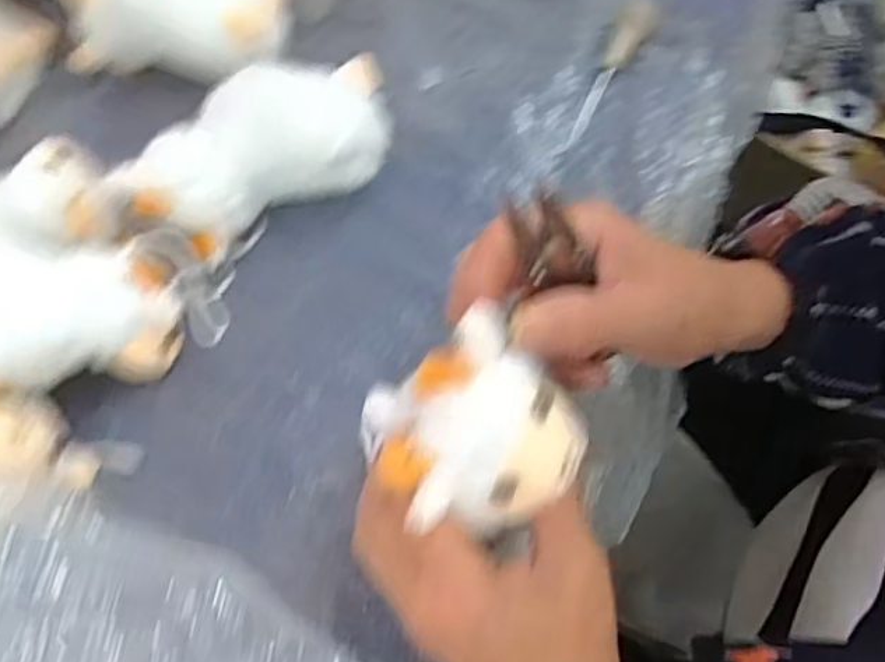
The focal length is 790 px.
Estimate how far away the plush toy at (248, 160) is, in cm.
40.7
